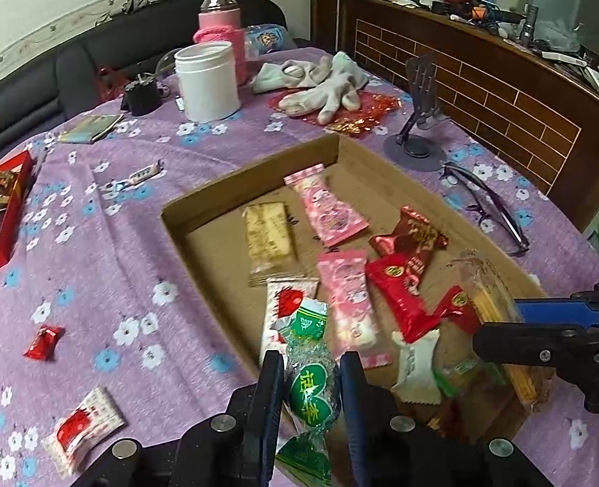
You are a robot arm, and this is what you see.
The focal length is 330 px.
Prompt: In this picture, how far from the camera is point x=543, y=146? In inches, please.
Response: Roughly 27.7 in.

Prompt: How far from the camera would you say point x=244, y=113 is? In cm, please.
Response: Roughly 45.0 cm.

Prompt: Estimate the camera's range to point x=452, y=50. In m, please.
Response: Roughly 0.799 m.

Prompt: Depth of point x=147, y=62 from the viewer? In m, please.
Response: Roughly 1.131 m.

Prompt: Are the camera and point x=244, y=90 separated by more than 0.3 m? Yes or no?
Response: Yes.

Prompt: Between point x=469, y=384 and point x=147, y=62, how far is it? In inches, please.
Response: Roughly 59.0 in.

